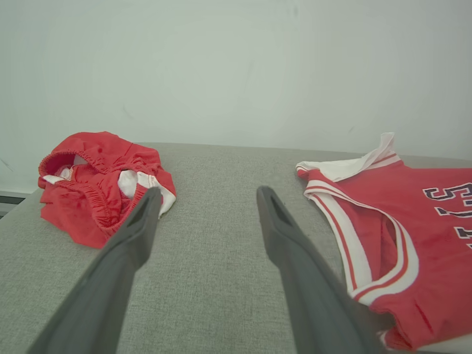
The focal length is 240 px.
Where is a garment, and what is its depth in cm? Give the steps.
Position in the image: (99, 170)
Edges: (41, 215), (157, 153)
Span in the image = sqrt((157 - 41)^2 + (215 - 153)^2) = 132 px
True span: about 16.9 cm
Distance from the camera = focal length * true span / span in the image = 240 * 16.9 / 132 = 30.7 cm
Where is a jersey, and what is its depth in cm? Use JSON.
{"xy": [425, 221], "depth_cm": 24.2}
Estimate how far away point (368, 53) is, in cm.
50.2
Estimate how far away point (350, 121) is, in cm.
57.7
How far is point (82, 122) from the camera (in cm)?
66.5
